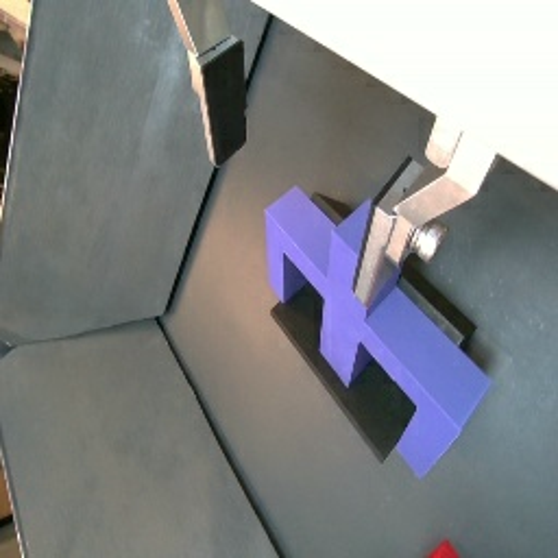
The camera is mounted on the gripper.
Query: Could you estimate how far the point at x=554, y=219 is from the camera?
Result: 7.8 in
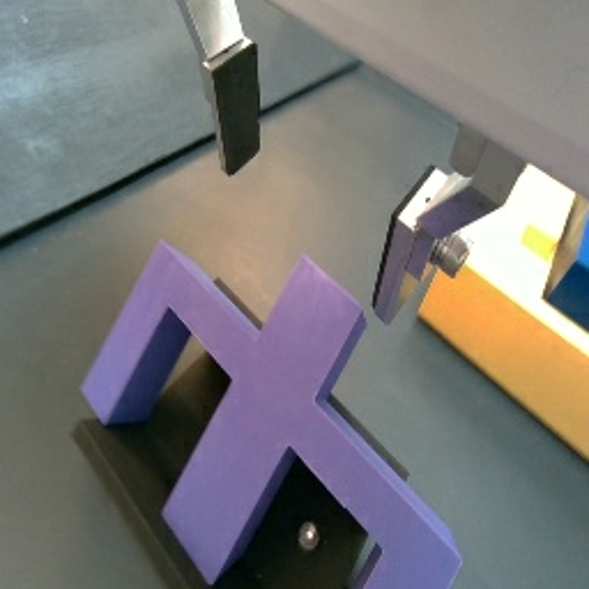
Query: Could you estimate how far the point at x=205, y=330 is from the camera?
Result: 6.1 in
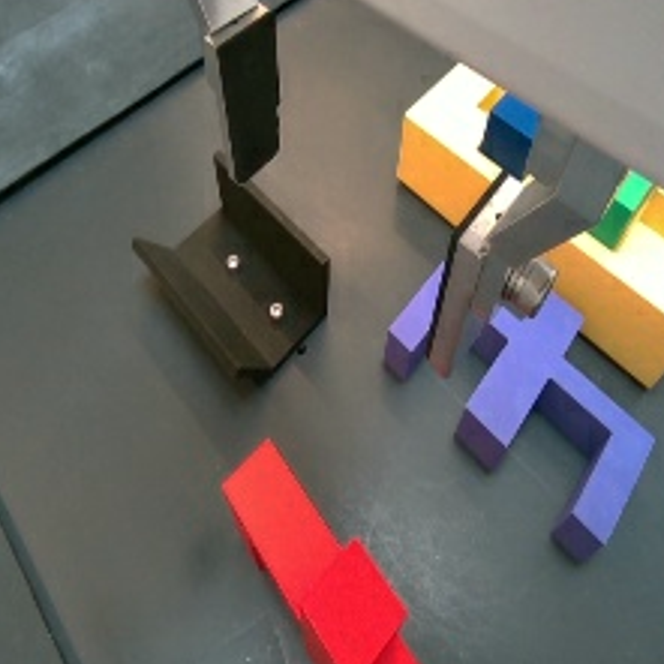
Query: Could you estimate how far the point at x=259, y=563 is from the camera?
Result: 10.4 in
